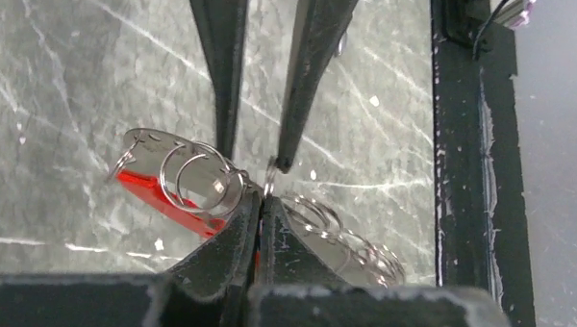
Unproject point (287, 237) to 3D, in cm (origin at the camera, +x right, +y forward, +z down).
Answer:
(0.0, 10.1, 1.8)

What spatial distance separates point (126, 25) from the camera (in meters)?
0.34

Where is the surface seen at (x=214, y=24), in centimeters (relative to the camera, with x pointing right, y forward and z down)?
(-2.2, 12.0, -4.1)

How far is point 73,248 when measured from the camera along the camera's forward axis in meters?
0.29

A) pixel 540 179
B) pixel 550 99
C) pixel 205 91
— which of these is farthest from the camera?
pixel 550 99

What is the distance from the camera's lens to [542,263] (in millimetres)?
445

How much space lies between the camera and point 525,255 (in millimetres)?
438

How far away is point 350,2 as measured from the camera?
0.393 ft

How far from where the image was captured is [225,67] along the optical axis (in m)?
0.13

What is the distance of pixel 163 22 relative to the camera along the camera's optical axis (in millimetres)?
350

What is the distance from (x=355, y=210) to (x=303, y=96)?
0.856 feet

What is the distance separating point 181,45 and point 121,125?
8.8 cm

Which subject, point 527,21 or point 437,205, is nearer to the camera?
point 437,205

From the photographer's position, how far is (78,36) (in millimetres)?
321

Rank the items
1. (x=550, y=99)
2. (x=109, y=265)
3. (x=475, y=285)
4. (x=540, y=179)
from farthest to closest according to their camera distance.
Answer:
(x=550, y=99) > (x=540, y=179) > (x=475, y=285) > (x=109, y=265)

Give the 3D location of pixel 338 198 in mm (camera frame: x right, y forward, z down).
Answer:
(45, 375, 31)

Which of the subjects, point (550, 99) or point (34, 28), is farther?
point (550, 99)

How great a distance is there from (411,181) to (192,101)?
22.2 cm

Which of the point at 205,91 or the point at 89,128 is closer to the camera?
the point at 89,128

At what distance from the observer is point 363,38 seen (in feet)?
1.41

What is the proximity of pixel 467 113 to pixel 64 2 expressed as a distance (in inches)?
16.02

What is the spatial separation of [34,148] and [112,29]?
113 millimetres

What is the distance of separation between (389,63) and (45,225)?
1.136 feet
